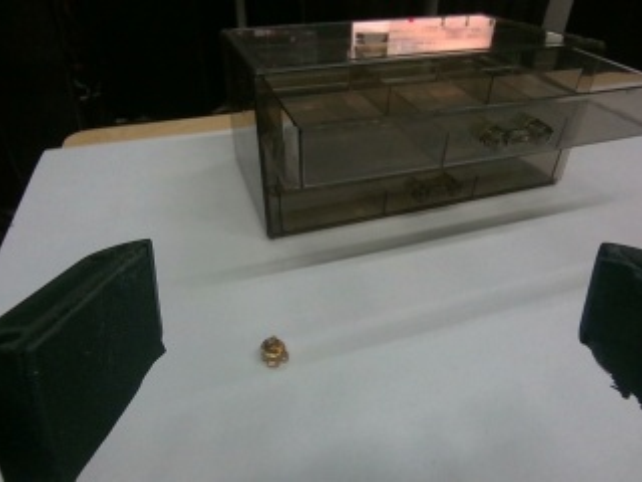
**Tell me how far into the scene the spot at 279,107 sits, measured from the camera.**
around 20.3 centimetres

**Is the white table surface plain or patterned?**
Plain

**From where the camera sits, does the spot at 67,386 lie nearer than the spot at 313,464? True or false?**
true

**farther from camera: the spot at 534,159 than the tiny trinket @ 273,352? True or false?**
true

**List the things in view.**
Drawer box, small trinket, white-topped table, gripper fingers

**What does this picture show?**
A small gold-coloured trinket lies on a white tabletop between two dark gripper fingers, with a smoky see-through drawer box behind it whose top drawer is pulled open.

